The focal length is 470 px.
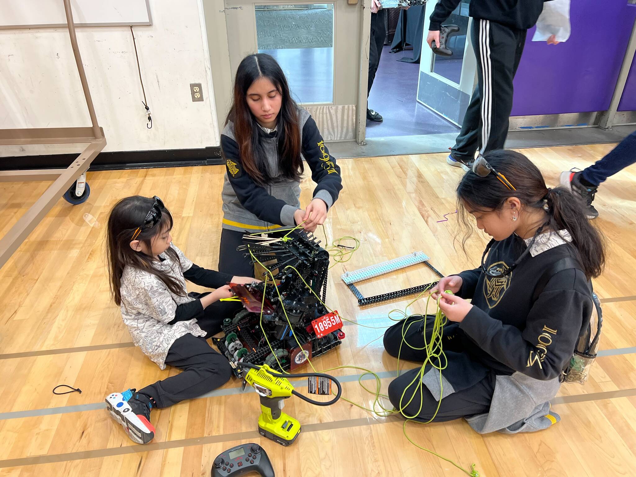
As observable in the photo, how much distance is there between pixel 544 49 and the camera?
3461 mm

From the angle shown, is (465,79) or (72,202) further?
(465,79)

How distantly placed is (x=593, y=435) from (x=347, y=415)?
78cm

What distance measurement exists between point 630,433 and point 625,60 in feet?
10.3

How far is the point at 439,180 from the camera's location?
3.14 m

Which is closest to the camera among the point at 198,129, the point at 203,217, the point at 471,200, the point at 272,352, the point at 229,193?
the point at 471,200

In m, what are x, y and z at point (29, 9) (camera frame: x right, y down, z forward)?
(-1.74, -1.38, 2.82)

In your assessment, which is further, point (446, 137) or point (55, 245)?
point (446, 137)

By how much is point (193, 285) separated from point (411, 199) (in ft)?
4.72

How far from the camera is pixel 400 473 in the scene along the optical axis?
54.9 inches

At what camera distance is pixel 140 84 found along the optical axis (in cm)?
311

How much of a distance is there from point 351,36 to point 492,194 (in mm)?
2512

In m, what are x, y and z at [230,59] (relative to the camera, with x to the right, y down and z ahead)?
(-0.62, -1.27, 3.32)

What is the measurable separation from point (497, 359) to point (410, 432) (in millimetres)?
393

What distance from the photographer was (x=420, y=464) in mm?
1419

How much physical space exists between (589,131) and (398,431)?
11.0ft

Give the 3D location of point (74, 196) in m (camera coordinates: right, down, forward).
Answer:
(-1.50, -0.26, 2.88)

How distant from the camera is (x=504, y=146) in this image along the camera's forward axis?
339 cm

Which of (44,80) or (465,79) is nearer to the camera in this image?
(44,80)

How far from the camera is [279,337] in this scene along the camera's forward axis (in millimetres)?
1678

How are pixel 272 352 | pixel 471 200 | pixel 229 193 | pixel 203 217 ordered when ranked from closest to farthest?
pixel 471 200, pixel 272 352, pixel 229 193, pixel 203 217

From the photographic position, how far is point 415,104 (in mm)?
4531

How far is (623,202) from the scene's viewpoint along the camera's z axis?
2826mm
